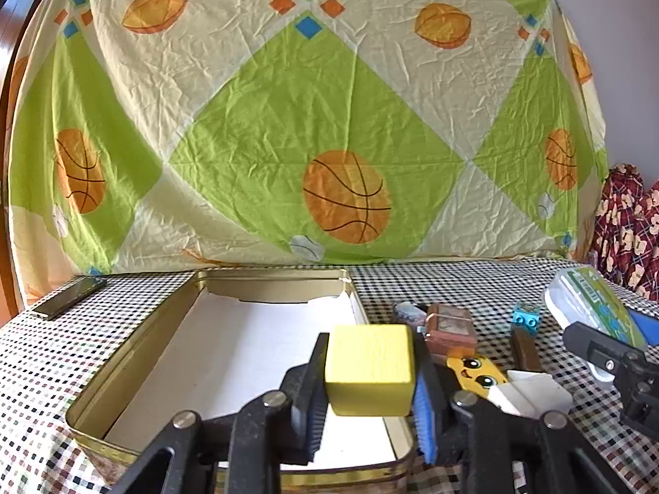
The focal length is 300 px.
Moving sideways, through which edge could the floss box at (600, 308) leave the frame after the shorter trip: right or left? -> right
If the picture stays fixed, which way must the frame move to put the brown box at (450, 331) in the centre, right or left? -> right
